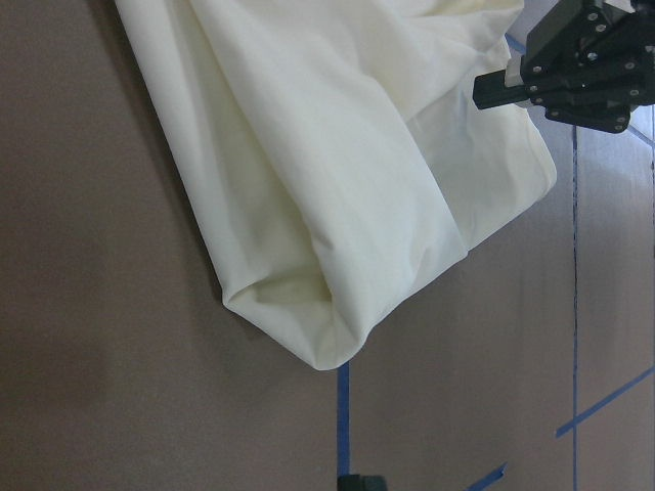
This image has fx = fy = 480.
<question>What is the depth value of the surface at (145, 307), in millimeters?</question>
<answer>199</answer>
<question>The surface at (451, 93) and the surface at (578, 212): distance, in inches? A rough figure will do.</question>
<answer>12</answer>
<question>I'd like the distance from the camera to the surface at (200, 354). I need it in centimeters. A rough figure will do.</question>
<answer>22</answer>
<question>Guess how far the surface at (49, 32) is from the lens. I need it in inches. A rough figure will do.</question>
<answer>7</answer>
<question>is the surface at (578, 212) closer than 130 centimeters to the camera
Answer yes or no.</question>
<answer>Yes</answer>
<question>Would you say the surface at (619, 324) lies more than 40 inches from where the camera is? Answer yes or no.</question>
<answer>No</answer>
